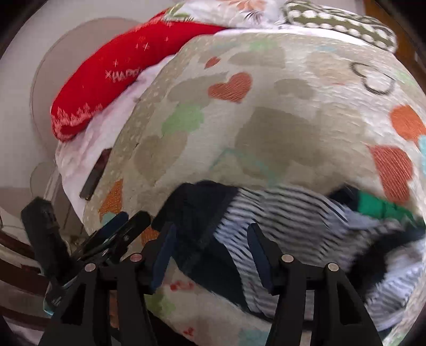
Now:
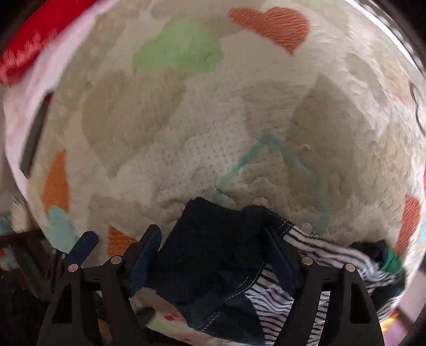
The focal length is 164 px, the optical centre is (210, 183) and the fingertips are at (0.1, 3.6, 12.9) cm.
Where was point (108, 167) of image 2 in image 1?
[150, 182]
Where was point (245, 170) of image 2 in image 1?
[214, 167]
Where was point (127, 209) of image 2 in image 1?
[158, 201]
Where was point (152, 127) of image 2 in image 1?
[172, 159]
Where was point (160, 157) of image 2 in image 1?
[175, 172]
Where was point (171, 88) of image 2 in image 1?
[180, 140]
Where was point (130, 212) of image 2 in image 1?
[160, 203]
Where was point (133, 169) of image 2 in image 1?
[163, 180]
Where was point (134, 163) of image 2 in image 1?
[163, 177]
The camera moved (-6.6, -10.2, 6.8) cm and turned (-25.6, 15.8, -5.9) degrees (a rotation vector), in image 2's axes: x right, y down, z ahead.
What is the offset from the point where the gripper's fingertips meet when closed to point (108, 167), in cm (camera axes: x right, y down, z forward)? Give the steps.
Match in image 1: (150, 182)
Lens distortion: significant, but it mostly cancels in the depth
Without the rotation = (150, 182) rotated by (25.6, -15.8, 5.9) degrees = (82, 84)
Parallax in y = 84 − 167 = -83 px
Pixels from centre = 84 − 183 = -99 px
Depth = (focal length × move down − pixels from centre × move ahead) / parallax = (164 × (-10.2) − (-99) × 6.8) / (-83) = (-1672.8 − (-673.2)) / (-83) = -999.6 / (-83) = 12.0 cm
Right of the camera ≈ -8.7 cm
Down from the camera ≈ -1.4 cm
Offset = (right, down, depth) − fingertips = (-8.7, -1.4, 12.0) − (0.1, 3.6, 12.9) = (-8.8, -5.0, -0.9) cm
Between the fingers? no
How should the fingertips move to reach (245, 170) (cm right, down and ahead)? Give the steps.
Match in image 1: (214, 167)
Lens distortion: small
Without the rotation = (214, 167) rotated by (25.6, -15.8, 5.9) degrees = (170, 79)
Parallax in y = 79 − 170 = -91 px
Pixels from centre = 79 − 183 = -104 px
Depth = (focal length × move down − pixels from centre × move ahead) / parallax = (164 × (-10.2) − (-104) × 6.8) / (-91) = (-1672.8 − (-707.2)) / (-91) = -965.6 / (-91) = 10.6 cm
Right of the camera = (x − centre x) × depth / focal length = (245 − 210) × 10.6 / 164 = 2.3 cm
Down from the camera = (y − centre y) × depth / focal length = (170 − 183) × 10.6 / 164 = -0.8 cm
Offset = (right, down, depth) − fingertips = (2.3, -0.8, 10.6) − (0.1, 3.6, 12.9) = (2.2, -4.4, -2.3) cm
Between the fingers? no
